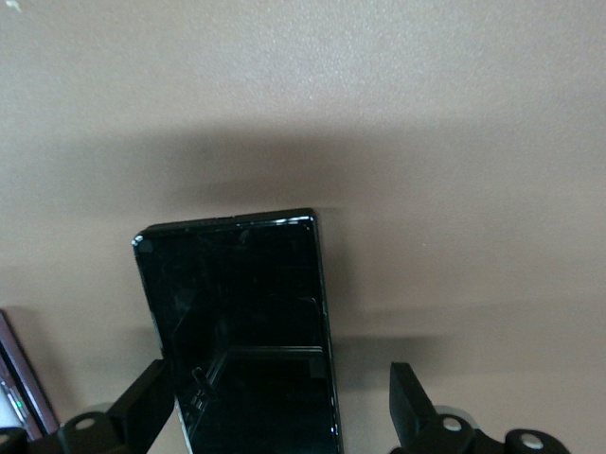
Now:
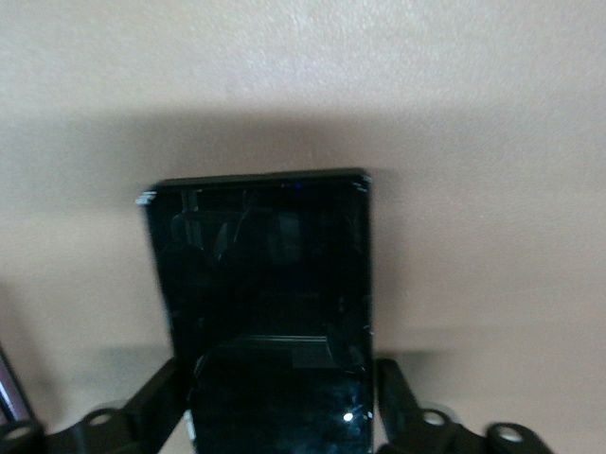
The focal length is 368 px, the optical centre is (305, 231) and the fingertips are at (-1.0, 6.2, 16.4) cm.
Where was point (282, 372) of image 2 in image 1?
[261, 375]
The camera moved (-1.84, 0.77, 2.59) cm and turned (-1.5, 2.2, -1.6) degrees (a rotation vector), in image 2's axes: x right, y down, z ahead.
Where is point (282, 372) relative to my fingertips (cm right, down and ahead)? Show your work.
Same point in image 1: (261, 375)
Lens distortion: small
Corrected for the turn = (261, 375) rotated by (1.5, -2.2, 1.6) degrees = (243, 363)
Shift in x = 243 - 282 = -39 px
Pixels from centre = 243 - 305 = -62 px
Depth = (focal length * move right - pixels from centre * move ahead) / shift = (368 * (-1.84) - (-62) * 2.59) / (-39) = (-677.12 - (-160.58)) / (-39) = -516.54 / (-39) = 13.2 cm
Right of the camera = (x - centre x) * depth / focal length = (282 - 305) * 13.2 / 368 = -0.8 cm
Down from the camera = (y - centre y) * depth / focal length = (372 - 231) * 13.2 / 368 = 5.1 cm
Offset = (right, down, depth) - fingertips = (-0.8, 5.1, 13.2) - (-1.0, 6.2, 16.4) = (0.2, -1.1, -3.2) cm
Between the fingers? maybe
